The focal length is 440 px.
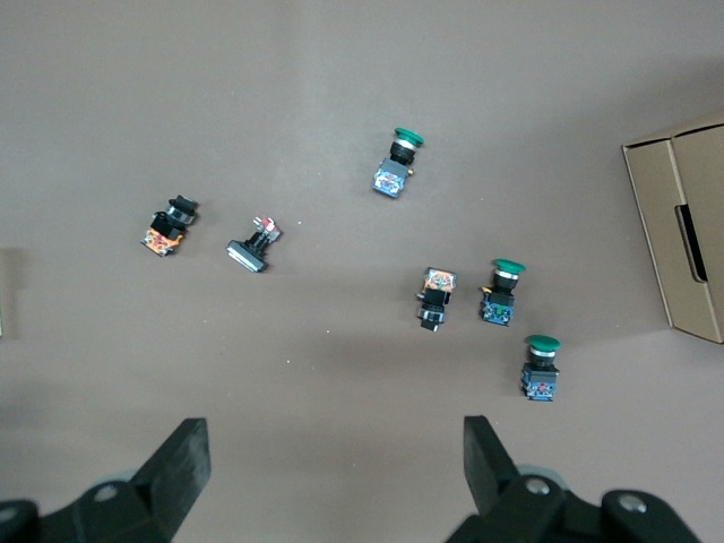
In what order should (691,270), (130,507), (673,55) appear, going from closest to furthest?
1. (130,507)
2. (691,270)
3. (673,55)

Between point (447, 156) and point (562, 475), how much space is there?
0.45 meters

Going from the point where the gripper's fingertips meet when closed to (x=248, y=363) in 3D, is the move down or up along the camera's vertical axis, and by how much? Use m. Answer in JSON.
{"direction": "down", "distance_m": 0.061}

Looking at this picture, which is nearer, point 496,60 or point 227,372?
point 496,60

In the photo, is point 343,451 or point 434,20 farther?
point 343,451

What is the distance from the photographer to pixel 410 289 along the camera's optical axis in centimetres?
56.3

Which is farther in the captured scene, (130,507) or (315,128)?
(315,128)

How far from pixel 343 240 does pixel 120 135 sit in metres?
0.31

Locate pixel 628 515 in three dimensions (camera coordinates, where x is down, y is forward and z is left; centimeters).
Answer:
(5.1, 9.2, -5.6)

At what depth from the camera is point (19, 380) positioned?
1.953 feet

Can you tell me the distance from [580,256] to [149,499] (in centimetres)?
55.5

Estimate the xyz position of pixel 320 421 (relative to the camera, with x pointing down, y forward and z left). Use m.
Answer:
(0.200, 0.590, 0.060)

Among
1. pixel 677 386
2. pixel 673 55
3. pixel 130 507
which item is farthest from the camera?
pixel 677 386

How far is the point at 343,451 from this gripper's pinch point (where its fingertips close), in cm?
46.9

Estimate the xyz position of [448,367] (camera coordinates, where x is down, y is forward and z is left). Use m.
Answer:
(0.123, 0.575, -0.110)

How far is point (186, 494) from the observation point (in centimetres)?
12.9

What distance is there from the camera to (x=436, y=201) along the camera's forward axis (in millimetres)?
548

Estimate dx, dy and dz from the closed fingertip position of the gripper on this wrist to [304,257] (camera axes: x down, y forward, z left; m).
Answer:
(-0.080, 0.398, 0.066)

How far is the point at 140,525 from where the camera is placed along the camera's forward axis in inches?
3.35

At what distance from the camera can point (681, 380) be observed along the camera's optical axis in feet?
1.86

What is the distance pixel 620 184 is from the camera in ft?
1.77

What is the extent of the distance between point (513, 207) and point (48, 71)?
23.82 inches

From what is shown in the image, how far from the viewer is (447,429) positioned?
1.921 ft

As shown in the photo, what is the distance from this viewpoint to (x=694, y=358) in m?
0.56

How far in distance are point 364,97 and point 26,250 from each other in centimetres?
48.4

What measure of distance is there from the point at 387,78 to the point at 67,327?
1.743ft

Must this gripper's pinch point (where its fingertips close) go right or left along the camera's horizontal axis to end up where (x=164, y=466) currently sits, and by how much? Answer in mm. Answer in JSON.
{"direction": "left", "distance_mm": 43}
